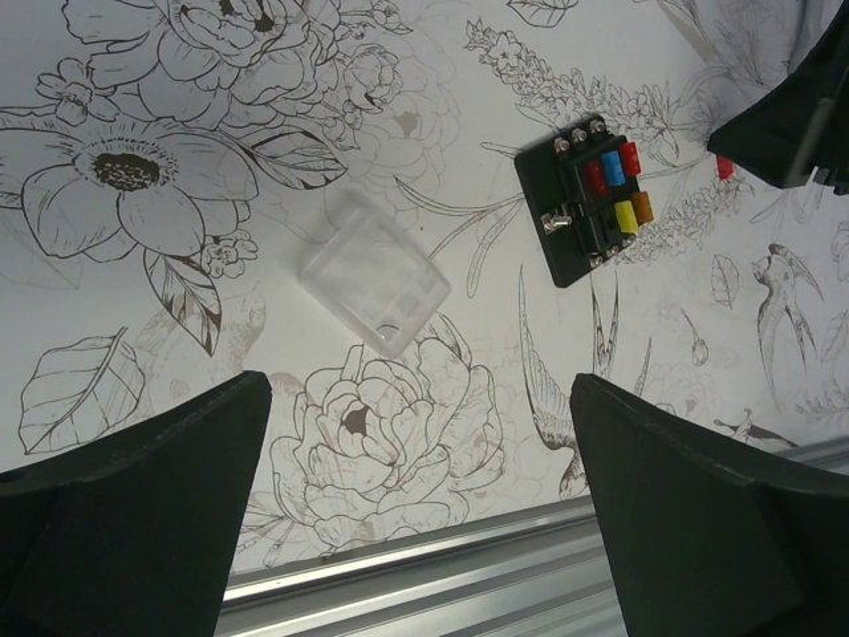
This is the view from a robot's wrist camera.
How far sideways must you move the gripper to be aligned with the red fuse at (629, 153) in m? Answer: right: 0.124 meters
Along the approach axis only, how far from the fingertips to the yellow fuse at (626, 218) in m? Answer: 0.159 meters
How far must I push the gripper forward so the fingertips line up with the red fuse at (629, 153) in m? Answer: 0.182 meters
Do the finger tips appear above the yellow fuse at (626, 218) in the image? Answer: no
